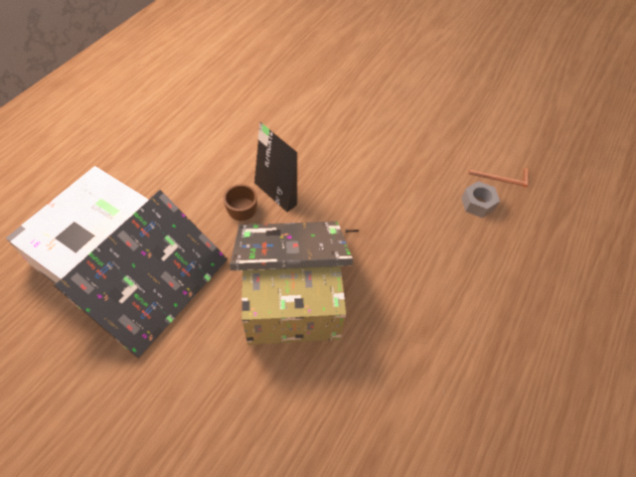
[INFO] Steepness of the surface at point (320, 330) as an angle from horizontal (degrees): 90 deg
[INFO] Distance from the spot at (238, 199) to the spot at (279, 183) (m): 0.063 m
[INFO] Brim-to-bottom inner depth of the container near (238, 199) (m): 0.023 m
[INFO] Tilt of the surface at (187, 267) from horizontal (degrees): 38 deg
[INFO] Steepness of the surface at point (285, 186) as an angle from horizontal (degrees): 80 deg
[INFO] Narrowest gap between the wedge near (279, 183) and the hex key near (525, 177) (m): 0.238 m
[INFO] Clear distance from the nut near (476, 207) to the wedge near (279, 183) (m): 0.216 m
